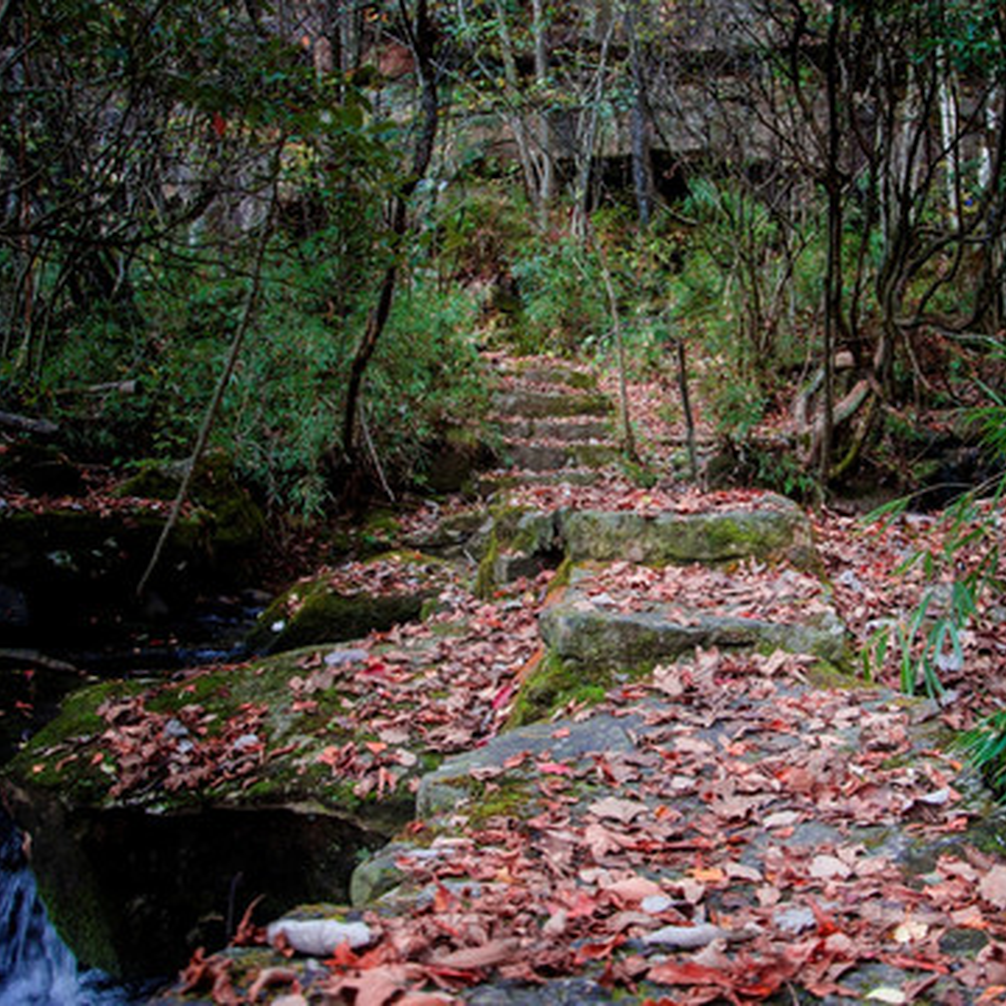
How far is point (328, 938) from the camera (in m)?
1.71
